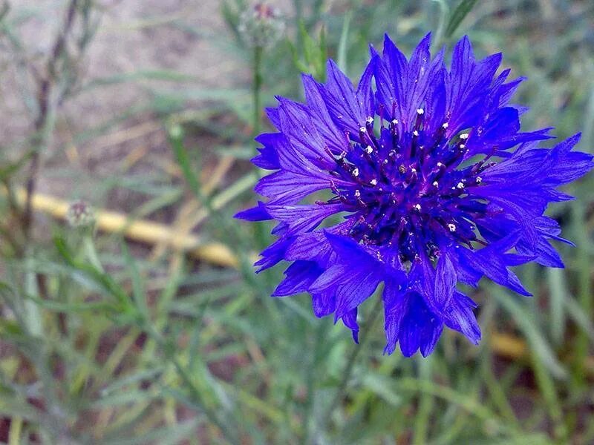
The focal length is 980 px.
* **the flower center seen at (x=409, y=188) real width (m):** 0.020
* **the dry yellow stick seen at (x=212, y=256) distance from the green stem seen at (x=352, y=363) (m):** 0.097
